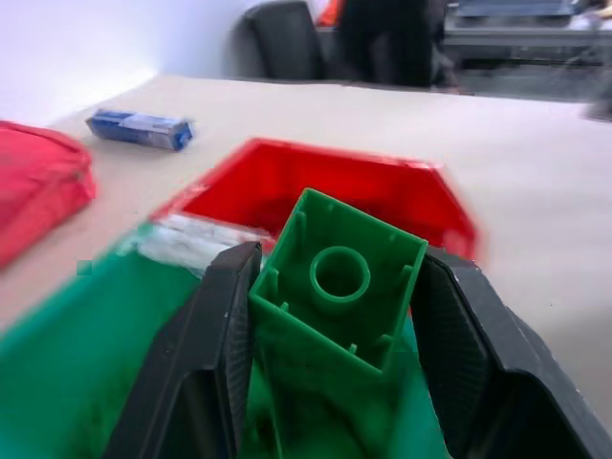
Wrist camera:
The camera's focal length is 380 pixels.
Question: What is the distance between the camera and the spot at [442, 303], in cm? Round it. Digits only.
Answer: 7

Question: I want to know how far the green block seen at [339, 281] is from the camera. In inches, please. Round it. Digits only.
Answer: 4

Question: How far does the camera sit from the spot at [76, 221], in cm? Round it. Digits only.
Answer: 36

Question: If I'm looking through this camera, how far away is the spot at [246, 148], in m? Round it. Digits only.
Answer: 0.29

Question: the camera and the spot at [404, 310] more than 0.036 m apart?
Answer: Yes.

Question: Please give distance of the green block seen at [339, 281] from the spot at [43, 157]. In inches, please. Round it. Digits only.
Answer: 14

